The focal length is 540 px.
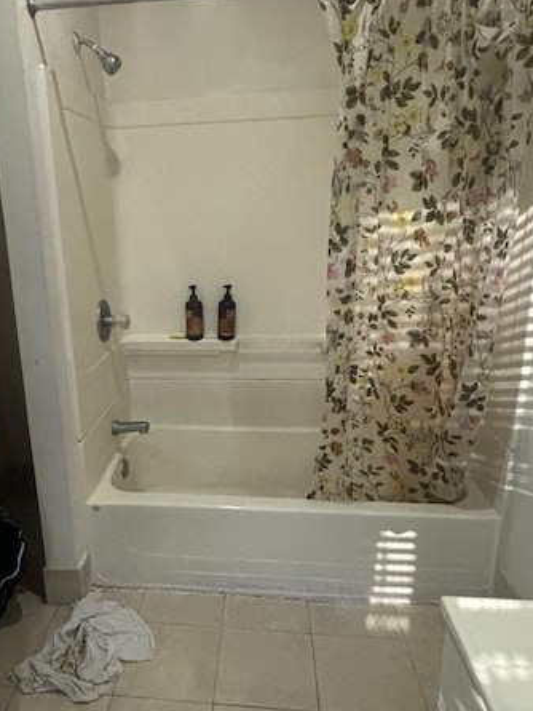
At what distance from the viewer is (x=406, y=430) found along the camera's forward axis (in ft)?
6.20

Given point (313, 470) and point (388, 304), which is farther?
point (313, 470)

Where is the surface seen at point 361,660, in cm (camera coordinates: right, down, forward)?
(26, 90, 164)

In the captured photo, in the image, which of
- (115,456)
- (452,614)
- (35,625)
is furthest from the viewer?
(115,456)

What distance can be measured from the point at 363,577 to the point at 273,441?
2.27 feet

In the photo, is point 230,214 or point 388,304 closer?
point 388,304

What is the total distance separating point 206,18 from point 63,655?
2.33 metres

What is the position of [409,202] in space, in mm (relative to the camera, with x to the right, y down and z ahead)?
(407, -456, 1681)

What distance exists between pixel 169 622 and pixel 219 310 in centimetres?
123

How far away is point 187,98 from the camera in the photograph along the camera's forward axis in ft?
7.10

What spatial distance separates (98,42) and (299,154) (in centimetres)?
93

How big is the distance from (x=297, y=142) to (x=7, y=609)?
205 cm

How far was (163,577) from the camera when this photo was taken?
6.05 ft

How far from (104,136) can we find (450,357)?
154cm

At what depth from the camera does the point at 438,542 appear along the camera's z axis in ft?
6.03

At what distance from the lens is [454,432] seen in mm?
1825

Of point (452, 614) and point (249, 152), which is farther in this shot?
point (249, 152)

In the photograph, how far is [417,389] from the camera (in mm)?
1849

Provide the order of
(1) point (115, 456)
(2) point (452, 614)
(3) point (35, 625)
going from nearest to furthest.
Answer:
(2) point (452, 614)
(3) point (35, 625)
(1) point (115, 456)

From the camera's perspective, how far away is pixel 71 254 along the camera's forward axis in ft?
5.35

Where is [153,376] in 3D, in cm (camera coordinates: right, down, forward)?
(-52, 9, 234)

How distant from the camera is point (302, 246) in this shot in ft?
7.58

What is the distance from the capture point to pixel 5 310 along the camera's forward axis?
7.37 ft
